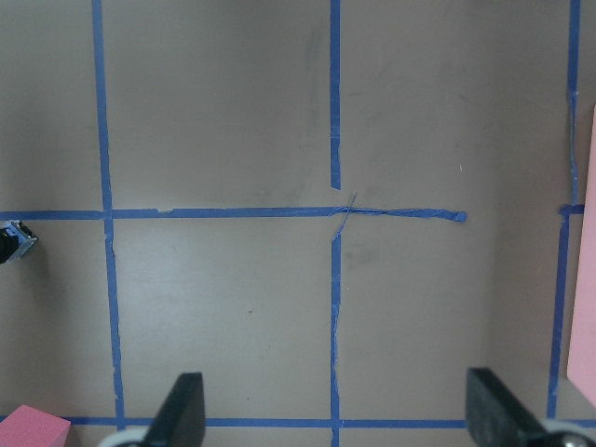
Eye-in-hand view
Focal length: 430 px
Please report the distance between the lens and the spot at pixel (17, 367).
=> 48.8 centimetres
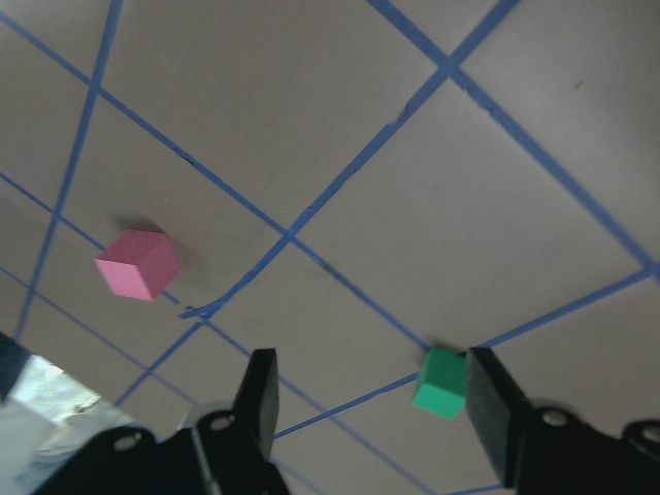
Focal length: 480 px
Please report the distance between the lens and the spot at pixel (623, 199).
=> 36.3 centimetres
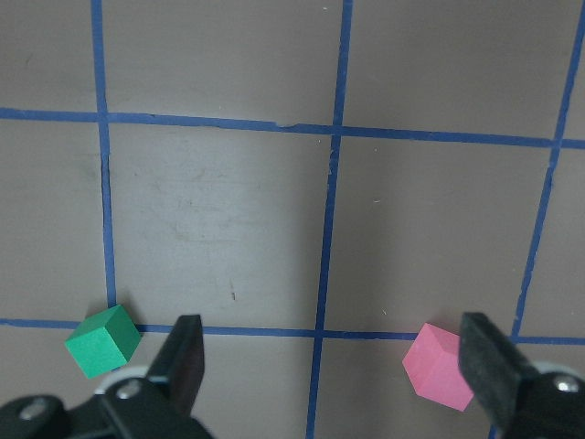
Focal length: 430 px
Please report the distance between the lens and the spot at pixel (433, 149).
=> 45.4 centimetres
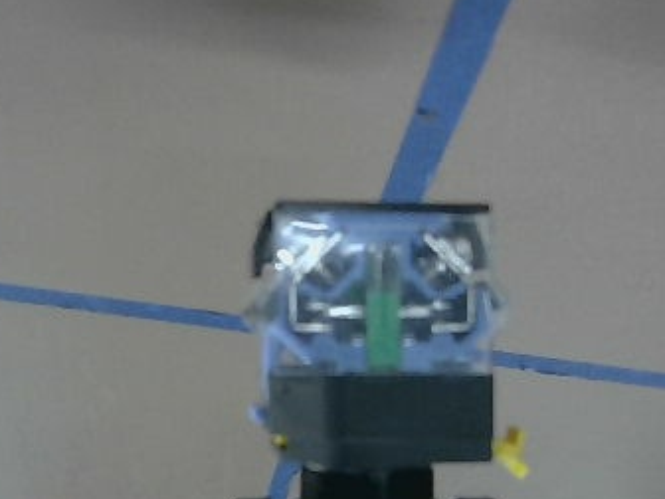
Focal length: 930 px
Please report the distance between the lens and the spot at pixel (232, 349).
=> 28.9 centimetres
